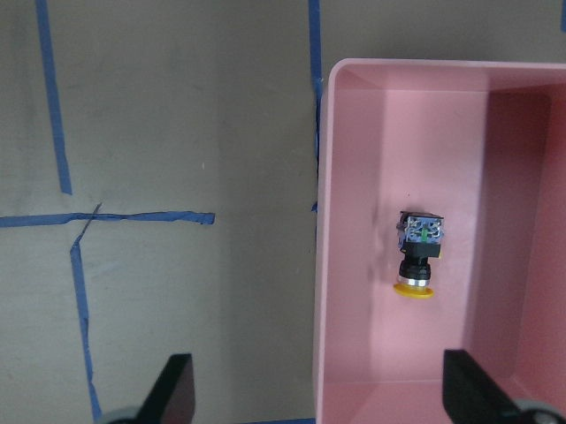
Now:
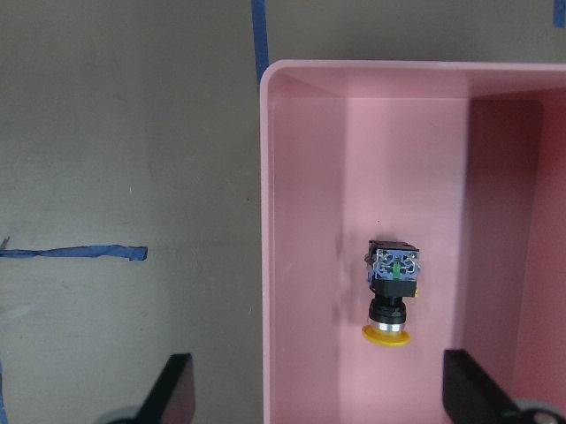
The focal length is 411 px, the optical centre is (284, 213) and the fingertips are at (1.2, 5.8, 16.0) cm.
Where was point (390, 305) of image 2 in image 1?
[418, 264]
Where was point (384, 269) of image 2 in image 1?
[414, 234]
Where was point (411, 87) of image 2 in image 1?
[442, 82]
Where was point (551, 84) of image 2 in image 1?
[557, 80]
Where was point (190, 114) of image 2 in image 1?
[255, 102]
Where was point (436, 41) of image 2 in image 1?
[461, 42]
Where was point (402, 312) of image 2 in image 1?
[428, 270]
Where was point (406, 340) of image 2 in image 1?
[430, 294]
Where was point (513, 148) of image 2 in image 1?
[524, 136]
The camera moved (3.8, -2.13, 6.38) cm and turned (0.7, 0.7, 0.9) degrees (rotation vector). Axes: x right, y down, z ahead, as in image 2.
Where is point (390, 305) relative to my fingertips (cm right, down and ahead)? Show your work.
Same point in image 1: (418, 264)
Lens distortion: small
Corrected for the turn = (418, 264) rotated by (-0.7, -0.7, -0.9) degrees = (413, 267)
Parallax in y = 267 - 305 = -38 px
Pixels from centre = 267 - 213 = 54 px
Depth = (focal length * move down - pixels from centre * move ahead) / parallax = (411 * (-2.13) - 54 * 6.38) / (-38) = (-875.43 - 344.52) / (-38) = -1219.95 / (-38) = 32.1 cm
Right of the camera = (x - centre x) * depth / focal length = (390 - 284) * 32.1 / 411 = 8.3 cm
Down from the camera = (y - centre y) * depth / focal length = (305 - 213) * 32.1 / 411 = 7.2 cm
Offset = (right, down, depth) - fingertips = (8.3, 7.2, 32.1) - (1.2, 5.8, 16.0) = (7.1, 1.4, 16.1) cm
Between the fingers? no
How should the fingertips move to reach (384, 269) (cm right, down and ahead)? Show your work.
Same point in image 1: (414, 234)
Lens distortion: small
Corrected for the turn = (414, 234) rotated by (-0.7, -0.7, -0.9) degrees = (409, 237)
Parallax in y = 237 - 269 = -32 px
Pixels from centre = 237 - 213 = 24 px
Depth = (focal length * move down - pixels from centre * move ahead) / parallax = (411 * (-2.13) - 24 * 6.38) / (-32) = (-875.43 - 153.12) / (-32) = -1028.55 / (-32) = 32.1 cm
Right of the camera = (x - centre x) * depth / focal length = (384 - 284) * 32.1 / 411 = 7.8 cm
Down from the camera = (y - centre y) * depth / focal length = (269 - 213) * 32.1 / 411 = 4.4 cm
Offset = (right, down, depth) - fingertips = (7.8, 4.4, 32.1) - (1.2, 5.8, 16.0) = (6.6, -1.4, 16.1) cm
Between the fingers? no
